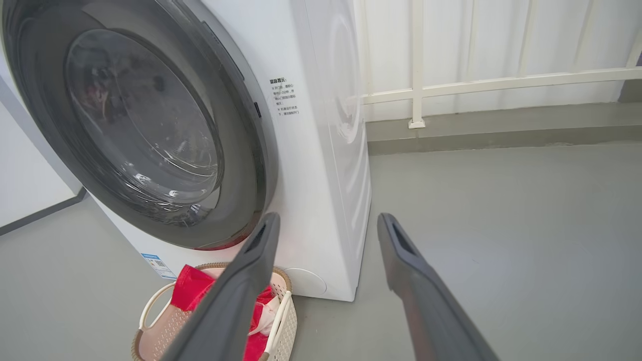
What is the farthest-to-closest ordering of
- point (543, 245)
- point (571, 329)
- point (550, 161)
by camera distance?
point (550, 161), point (543, 245), point (571, 329)

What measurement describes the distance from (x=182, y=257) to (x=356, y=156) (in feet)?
1.741

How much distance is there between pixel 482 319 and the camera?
1.708ft

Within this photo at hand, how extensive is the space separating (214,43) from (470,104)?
135.8 centimetres

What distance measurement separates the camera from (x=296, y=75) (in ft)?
1.008

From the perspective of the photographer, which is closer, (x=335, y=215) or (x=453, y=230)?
(x=335, y=215)

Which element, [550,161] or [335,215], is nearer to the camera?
[335,215]

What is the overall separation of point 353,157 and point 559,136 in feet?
3.277

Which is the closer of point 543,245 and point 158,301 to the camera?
point 543,245

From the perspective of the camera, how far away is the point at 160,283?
0.801 m

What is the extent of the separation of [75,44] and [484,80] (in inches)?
54.24

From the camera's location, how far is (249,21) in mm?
284

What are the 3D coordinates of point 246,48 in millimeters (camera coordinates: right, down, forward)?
(-92, -190, 304)

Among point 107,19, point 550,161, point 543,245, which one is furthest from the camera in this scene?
point 550,161

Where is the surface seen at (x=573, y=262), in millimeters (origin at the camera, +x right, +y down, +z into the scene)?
(626, 154, 577)

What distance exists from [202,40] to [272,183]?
0.202m

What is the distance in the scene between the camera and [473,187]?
88.6 centimetres

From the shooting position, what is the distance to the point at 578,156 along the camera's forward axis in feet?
2.982

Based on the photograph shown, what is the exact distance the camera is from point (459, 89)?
112.2 centimetres

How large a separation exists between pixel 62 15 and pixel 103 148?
0.837 feet

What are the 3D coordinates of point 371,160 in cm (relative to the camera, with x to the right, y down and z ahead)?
(25.5, -19.6, 120.1)

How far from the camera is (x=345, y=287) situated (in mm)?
554

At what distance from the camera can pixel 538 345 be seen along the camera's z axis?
17.99 inches
